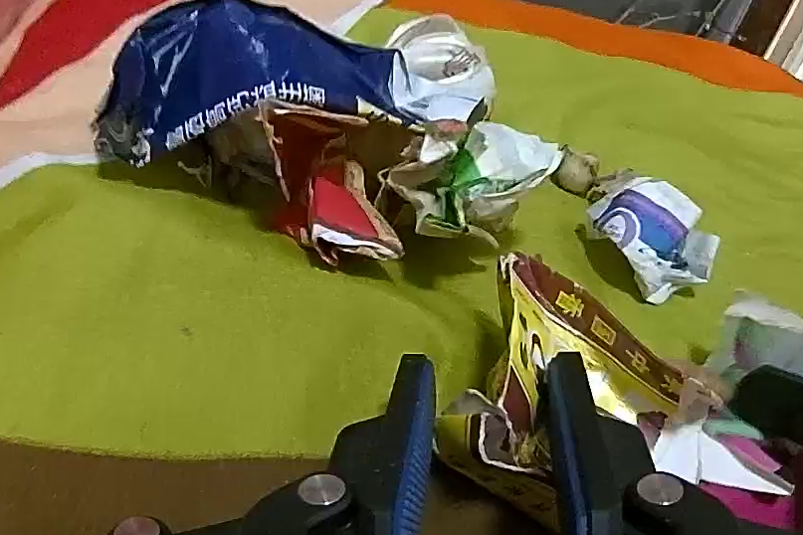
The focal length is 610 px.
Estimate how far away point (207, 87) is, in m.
0.144
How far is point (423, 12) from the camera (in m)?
0.293
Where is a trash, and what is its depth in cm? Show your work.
Pixel: (638, 213)
Opposite edges: (616, 177), (694, 284)
Apparent size = √((694 − 616)² + (284 − 177)²) = 132 px
Actual size ≈ 4.6 cm
Distance = focal length × actual size / apparent size = 610 × 4.6 / 132 = 21.3 cm
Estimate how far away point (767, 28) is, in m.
0.944
